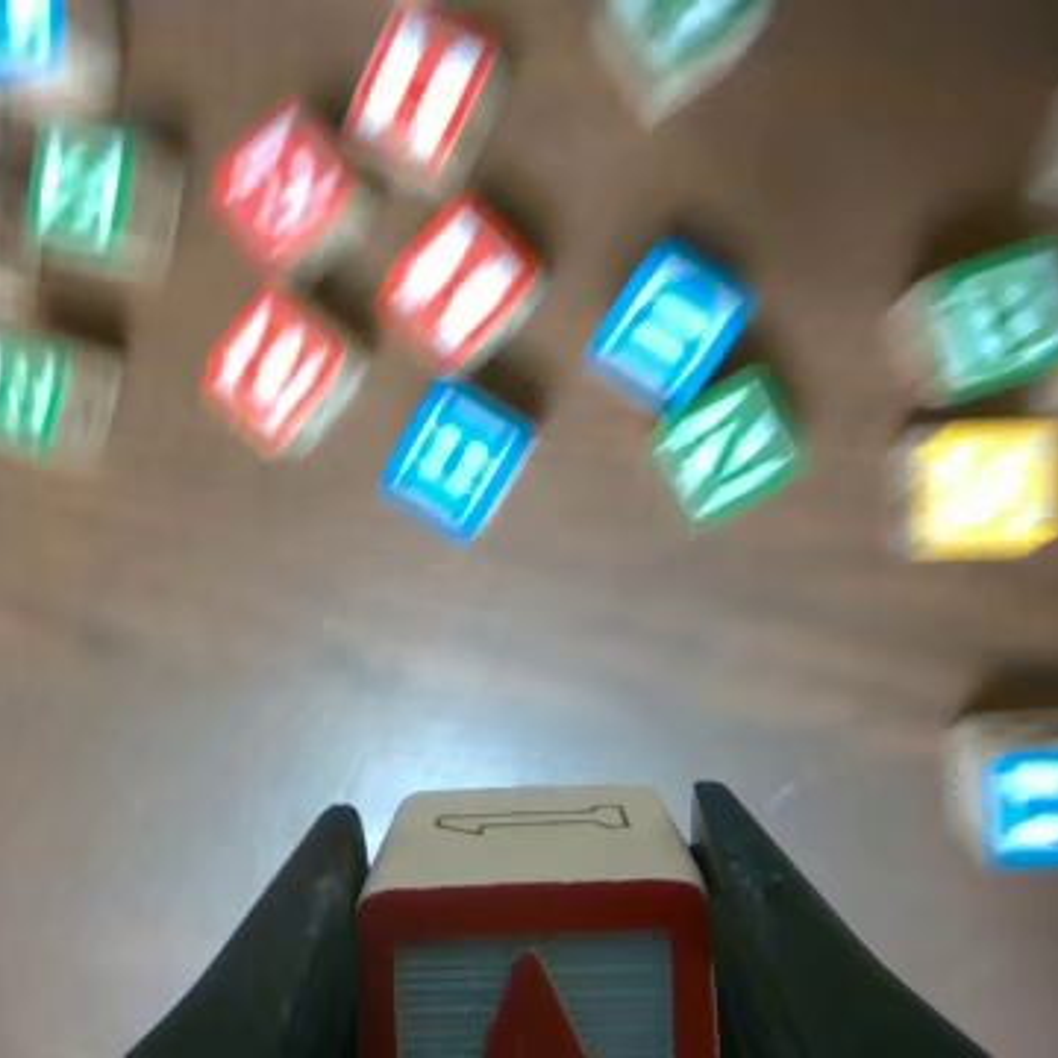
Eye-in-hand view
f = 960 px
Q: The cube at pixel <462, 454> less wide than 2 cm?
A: no
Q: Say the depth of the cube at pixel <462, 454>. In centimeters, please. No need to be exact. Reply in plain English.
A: It's roughly 25 cm from the lens.
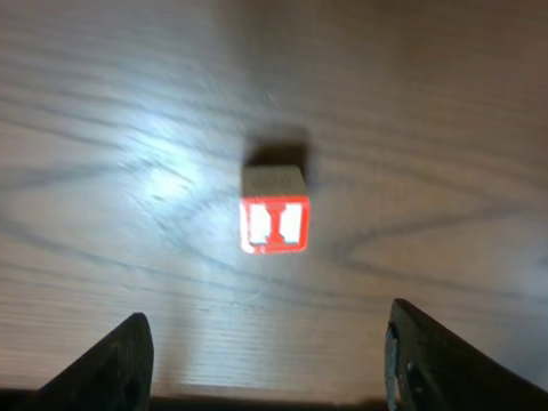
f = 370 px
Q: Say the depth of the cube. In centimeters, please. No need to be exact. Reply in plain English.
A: It's roughly 16 cm from the lens.
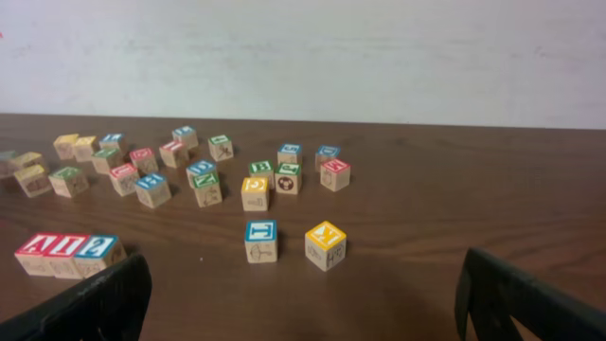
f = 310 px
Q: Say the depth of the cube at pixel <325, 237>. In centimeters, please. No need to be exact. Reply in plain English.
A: It's roughly 30 cm from the lens.
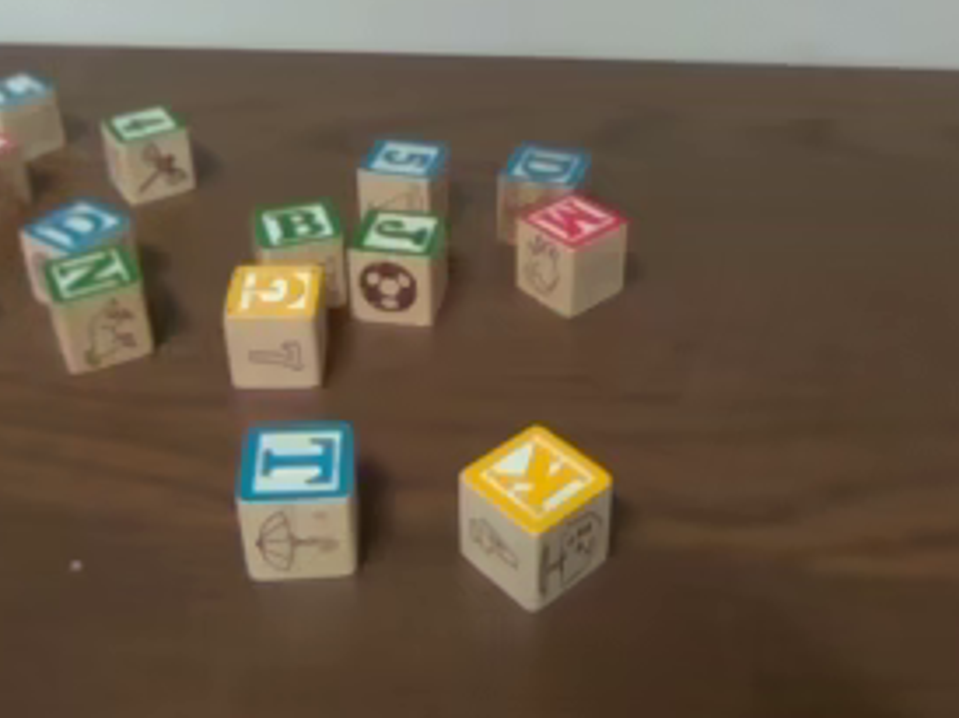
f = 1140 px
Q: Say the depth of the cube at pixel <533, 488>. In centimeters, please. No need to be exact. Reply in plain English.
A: It's roughly 30 cm from the lens.
